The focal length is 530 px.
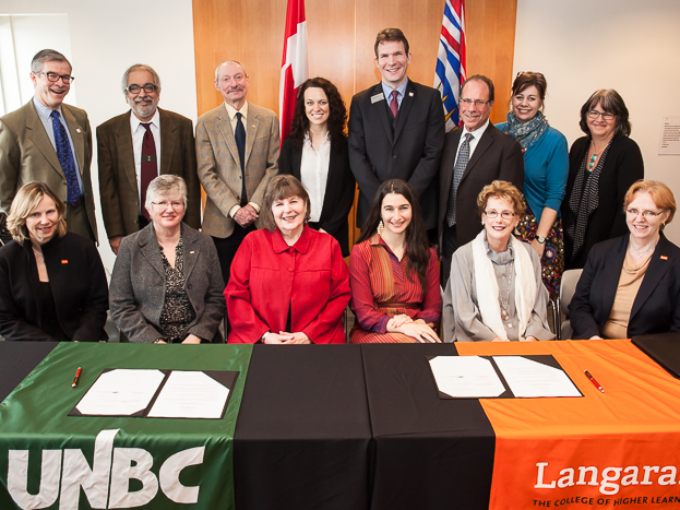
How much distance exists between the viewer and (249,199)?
135 inches

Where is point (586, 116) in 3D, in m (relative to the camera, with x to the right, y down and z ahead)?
(1.62, -0.91, 3.46)

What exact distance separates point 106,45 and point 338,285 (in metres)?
3.79

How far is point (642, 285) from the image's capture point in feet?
8.32

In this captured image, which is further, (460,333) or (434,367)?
(460,333)

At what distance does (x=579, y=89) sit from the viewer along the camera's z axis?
5024 millimetres

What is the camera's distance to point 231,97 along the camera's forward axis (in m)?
3.40

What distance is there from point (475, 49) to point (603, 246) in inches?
116

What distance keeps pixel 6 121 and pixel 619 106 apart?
12.4 feet

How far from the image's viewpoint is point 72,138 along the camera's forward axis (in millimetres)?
3388

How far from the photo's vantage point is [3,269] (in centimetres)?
252

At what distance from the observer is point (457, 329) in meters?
2.65

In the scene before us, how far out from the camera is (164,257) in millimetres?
2692

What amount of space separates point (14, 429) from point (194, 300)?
48.0 inches

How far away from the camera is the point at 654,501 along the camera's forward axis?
1602 millimetres

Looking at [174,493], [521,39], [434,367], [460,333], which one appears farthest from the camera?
[521,39]

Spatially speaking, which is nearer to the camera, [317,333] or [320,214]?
[317,333]

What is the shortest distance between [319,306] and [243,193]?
114cm

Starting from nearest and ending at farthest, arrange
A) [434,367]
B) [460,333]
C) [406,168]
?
[434,367], [460,333], [406,168]

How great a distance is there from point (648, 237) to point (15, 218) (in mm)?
3042

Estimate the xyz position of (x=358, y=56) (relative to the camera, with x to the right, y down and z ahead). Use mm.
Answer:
(176, -1885, 5007)

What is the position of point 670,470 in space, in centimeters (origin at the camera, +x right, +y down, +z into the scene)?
(99, 64, 158)

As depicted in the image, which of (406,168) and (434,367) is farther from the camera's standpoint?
(406,168)
